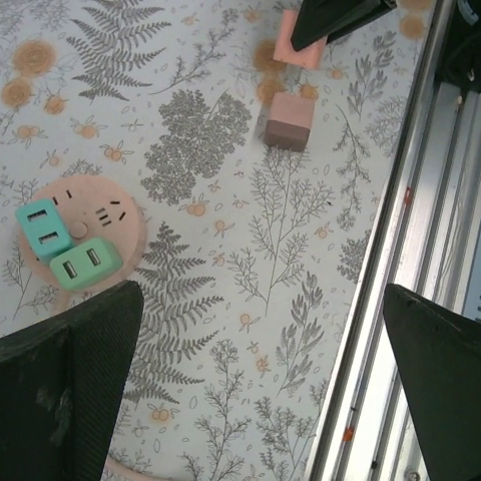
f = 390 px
- If the metal rail near (462,200) tows the round socket near (91,225) behind it, which way is the pair heading in the image, right or left?
- Right.
- Suppose the picture is mirrored left-to-right. Is the metal rail near (462,200) then to the left or right of the round socket near (91,225)?
- Left.
